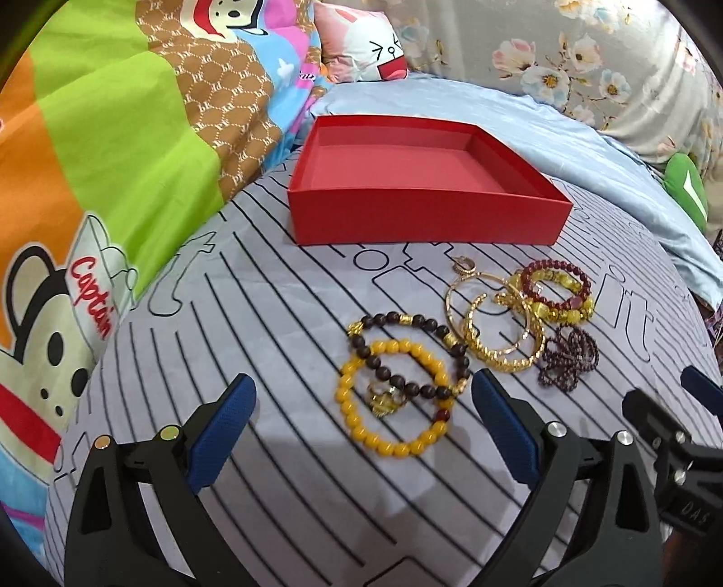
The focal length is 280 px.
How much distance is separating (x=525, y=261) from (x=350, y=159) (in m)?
0.240

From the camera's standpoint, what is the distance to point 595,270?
20.3cm

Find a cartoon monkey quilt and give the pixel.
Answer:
(90,158)

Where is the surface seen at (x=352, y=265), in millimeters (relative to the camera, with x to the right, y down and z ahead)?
(-6, -20, 196)

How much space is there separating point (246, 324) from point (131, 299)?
0.419 ft

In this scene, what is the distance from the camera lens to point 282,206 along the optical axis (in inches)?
9.82

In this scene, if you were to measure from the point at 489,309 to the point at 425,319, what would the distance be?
0.157ft

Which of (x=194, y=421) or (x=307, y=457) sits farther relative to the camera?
(x=307, y=457)

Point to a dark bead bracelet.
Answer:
[406, 321]

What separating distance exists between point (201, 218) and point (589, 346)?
34.7cm

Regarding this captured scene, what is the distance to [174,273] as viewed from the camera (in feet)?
0.620

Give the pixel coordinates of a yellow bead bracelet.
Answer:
(393, 433)

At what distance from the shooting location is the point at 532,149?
0.347 m

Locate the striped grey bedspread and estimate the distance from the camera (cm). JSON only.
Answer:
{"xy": [271, 316], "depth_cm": 16.6}

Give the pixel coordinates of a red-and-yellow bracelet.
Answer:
[556, 293]

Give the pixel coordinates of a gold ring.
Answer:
(384,399)

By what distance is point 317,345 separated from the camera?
15.5 cm

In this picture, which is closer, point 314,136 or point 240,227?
point 240,227

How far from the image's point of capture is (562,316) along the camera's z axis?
6.38 inches

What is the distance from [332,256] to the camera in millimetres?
204

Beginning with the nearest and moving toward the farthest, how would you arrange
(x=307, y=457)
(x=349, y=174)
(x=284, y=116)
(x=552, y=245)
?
(x=307, y=457)
(x=552, y=245)
(x=349, y=174)
(x=284, y=116)

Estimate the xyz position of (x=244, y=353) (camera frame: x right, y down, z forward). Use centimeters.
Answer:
(-6.8, 3.5, 14.9)

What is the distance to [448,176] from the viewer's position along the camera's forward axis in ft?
0.989
